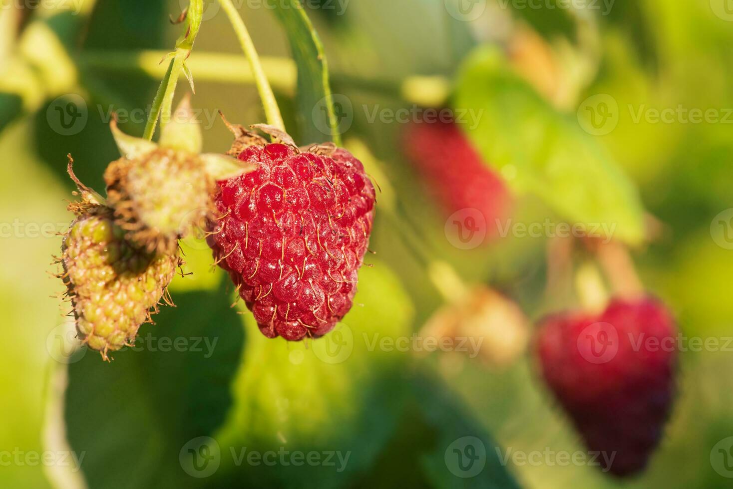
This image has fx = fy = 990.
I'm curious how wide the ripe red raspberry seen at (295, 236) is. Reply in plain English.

The ripe red raspberry seen at (295, 236) has a width of 0.7 inches.

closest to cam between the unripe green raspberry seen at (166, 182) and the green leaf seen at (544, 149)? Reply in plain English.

The nearer to the camera, of the unripe green raspberry seen at (166, 182) and the green leaf seen at (544, 149), is the unripe green raspberry.

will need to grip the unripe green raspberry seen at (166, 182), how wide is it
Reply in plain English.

The width of the unripe green raspberry seen at (166, 182) is 0.5 inches.

